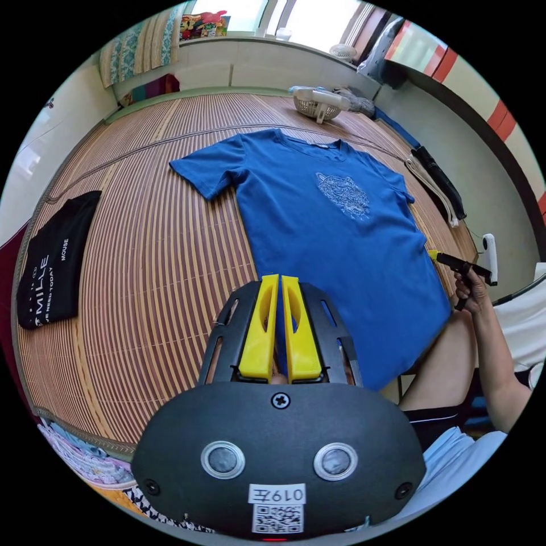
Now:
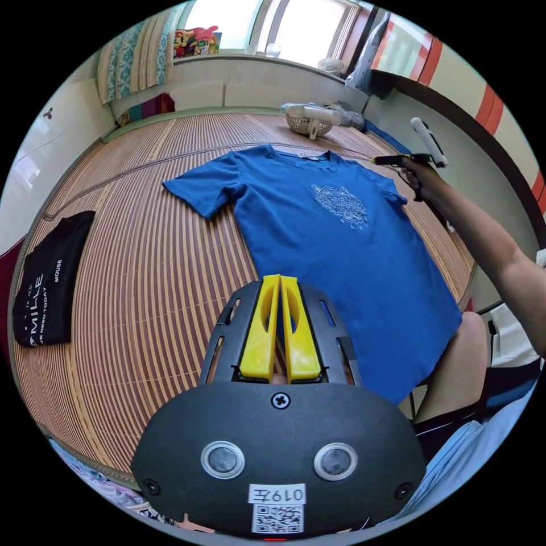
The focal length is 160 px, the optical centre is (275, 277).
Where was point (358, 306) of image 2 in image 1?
[349, 295]
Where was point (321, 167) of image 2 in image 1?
[329, 155]
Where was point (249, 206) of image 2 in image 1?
[251, 191]
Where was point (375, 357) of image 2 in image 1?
[361, 345]
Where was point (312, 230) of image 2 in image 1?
[312, 217]
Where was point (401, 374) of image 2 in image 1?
[385, 365]
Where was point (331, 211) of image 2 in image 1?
[333, 200]
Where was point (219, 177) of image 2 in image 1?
[224, 159]
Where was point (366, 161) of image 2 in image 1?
[373, 149]
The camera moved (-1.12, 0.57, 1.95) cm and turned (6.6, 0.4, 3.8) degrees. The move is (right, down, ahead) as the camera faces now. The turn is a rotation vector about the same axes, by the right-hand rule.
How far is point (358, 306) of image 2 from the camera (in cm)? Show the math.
Same point in image 1: (349, 295)
Lens distortion: too large to triangulate
Depth ≈ 34.1 cm
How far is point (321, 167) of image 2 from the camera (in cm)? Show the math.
Same point in image 1: (329, 155)
Lens distortion: too large to triangulate
Depth ≈ 58.5 cm
